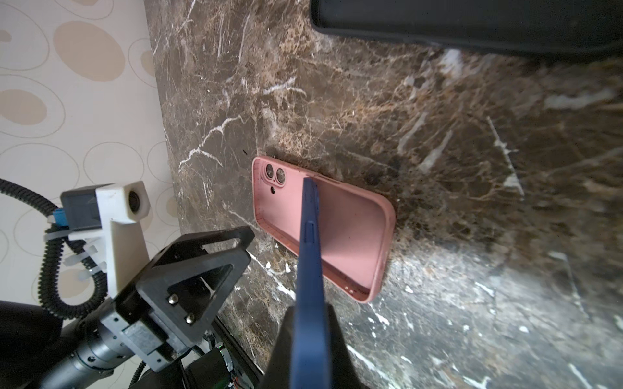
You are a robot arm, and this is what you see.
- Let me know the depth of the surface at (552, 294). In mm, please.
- Approximately 90 mm.
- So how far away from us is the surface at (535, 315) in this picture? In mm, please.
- Approximately 95 mm.
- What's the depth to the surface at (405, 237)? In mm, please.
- Approximately 132 mm.
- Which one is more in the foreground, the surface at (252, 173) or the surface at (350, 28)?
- The surface at (350, 28).
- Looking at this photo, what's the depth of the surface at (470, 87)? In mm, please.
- Approximately 99 mm.
